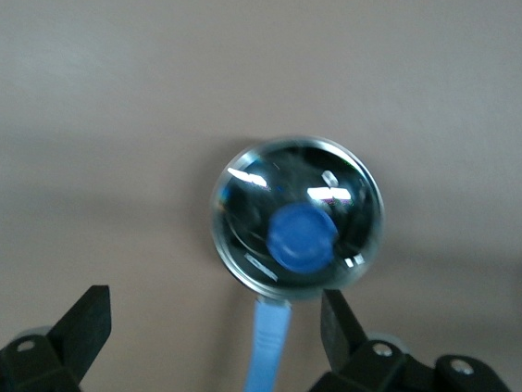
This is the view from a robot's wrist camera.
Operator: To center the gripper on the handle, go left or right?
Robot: Right.
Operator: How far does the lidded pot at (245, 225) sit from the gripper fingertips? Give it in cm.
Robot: 21.6 cm.
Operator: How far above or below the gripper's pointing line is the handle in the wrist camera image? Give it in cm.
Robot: Down by 14.0 cm.
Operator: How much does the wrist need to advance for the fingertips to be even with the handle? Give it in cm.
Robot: 20.5 cm.
